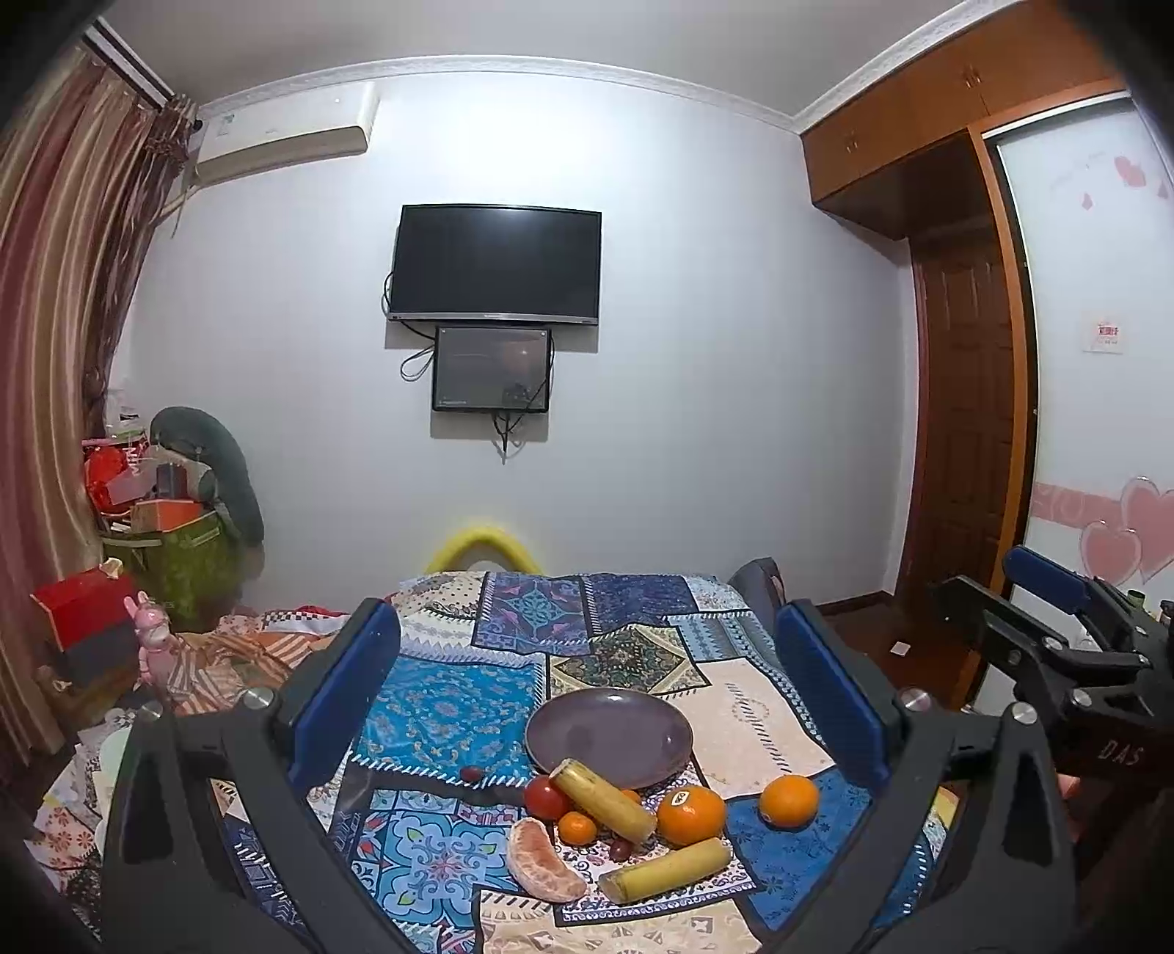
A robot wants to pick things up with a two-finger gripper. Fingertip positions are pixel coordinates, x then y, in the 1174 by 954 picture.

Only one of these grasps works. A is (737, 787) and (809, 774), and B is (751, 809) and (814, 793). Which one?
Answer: B

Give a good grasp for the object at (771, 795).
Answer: [[751, 793], [823, 817]]

